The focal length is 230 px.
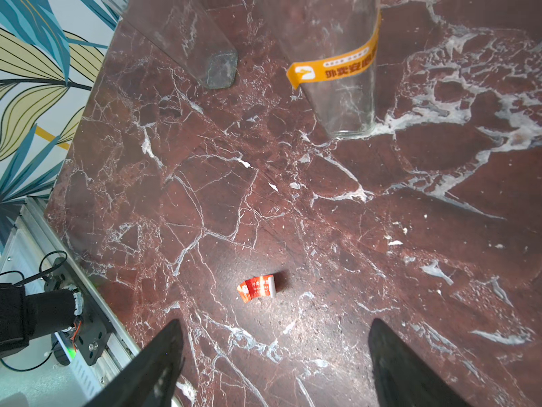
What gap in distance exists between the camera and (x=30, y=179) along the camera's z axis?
0.539m

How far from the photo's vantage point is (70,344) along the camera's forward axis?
42.0 centimetres

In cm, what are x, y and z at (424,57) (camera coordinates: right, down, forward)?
(15.6, -13.7, 22.8)

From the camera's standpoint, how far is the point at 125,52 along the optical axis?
1.459 feet

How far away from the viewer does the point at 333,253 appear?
0.247m

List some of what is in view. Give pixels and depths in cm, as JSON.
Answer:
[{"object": "orange label", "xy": [334, 67], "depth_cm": 13.9}, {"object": "curled red label", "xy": [256, 288], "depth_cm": 27.8}]

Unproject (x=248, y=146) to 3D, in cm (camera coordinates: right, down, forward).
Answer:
(-3.0, -7.1, 30.6)

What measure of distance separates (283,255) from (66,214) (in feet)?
1.576

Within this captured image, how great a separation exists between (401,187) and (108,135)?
501mm

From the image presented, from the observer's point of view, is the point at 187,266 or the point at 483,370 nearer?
the point at 483,370

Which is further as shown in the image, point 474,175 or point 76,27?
point 76,27

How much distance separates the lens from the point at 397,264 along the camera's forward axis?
221 mm

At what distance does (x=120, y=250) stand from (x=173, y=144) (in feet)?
0.627

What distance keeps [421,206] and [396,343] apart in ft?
0.582

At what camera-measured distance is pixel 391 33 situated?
9.58 inches

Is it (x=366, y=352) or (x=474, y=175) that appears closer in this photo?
(x=474, y=175)

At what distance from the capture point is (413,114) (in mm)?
227

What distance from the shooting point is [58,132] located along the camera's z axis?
540mm
